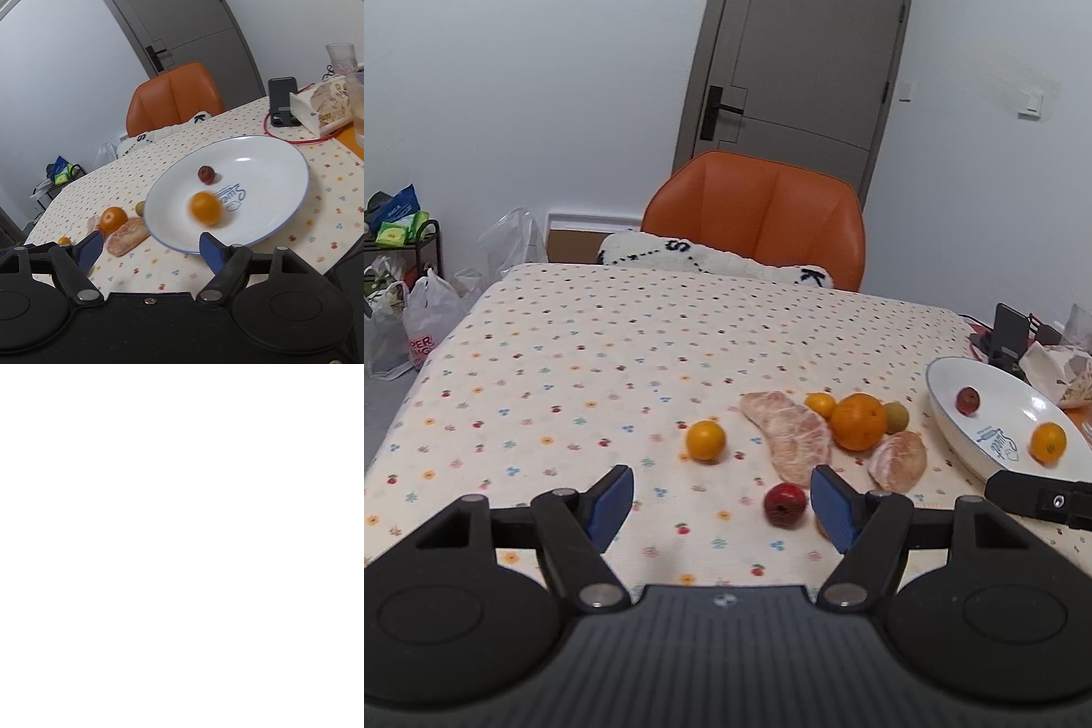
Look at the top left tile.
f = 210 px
- the white plate at (281, 157) or the dark red fruit at (206, 175) nearer to camera
Return JSON.
- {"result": "white plate"}
- width check, the dark red fruit at (206, 175) vs 1cm: is it wider
Return JSON.
- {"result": true}
